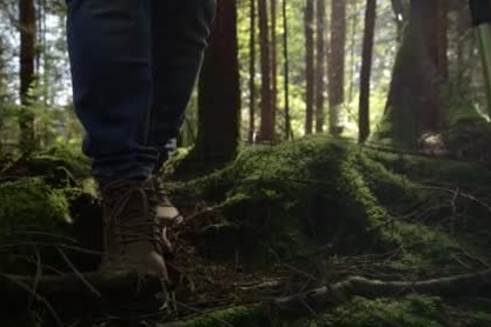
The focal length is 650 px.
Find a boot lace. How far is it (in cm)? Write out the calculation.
Position in the image: (130, 214)
Opposite edges: (118, 182), (139, 241)
Size in pixels = √((139 - 118)² + (241 - 182)²) = 63 px
Physical size ≈ 16.3 cm
Distance from the camera = focal length × physical size / size in pixels = 650 × 16.3 / 63 = 168.2 cm
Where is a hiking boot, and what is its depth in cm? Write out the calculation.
Position in the image: (131, 231)
Opposite edges: (124, 180), (139, 275)
Size in pixels = √((139 - 124)² + (275 - 180)²) = 96 px
Physical size ≈ 24.7 cm
Distance from the camera = focal length × physical size / size in pixels = 650 × 24.7 / 96 = 167.2 cm
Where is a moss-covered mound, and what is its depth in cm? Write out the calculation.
Position in the image: (317, 207)
Opposite edges: (176, 191), (460, 245)
Size in pixels = √((460 - 176)² + (245 - 191)²) = 289 px
Physical size ≈ 94.5 cm
Distance from the camera = focal length × physical size / size in pixels = 650 × 94.5 / 289 = 212.5 cm
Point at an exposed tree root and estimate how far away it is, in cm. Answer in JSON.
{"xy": [349, 292], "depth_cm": 157.7}
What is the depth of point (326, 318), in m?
1.496
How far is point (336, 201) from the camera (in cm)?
213.6
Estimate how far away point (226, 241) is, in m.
2.027
